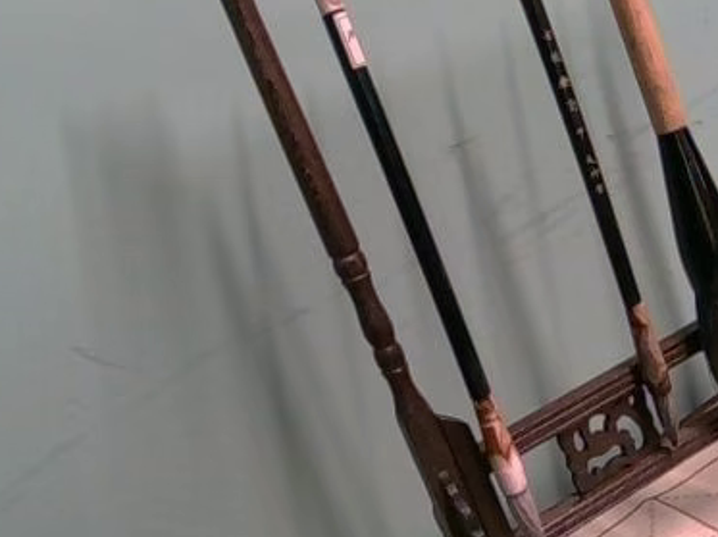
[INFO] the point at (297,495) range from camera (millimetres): 508
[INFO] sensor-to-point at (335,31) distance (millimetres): 351
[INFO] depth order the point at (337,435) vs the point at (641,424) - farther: point at (337,435)
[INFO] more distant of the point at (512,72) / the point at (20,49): point at (512,72)
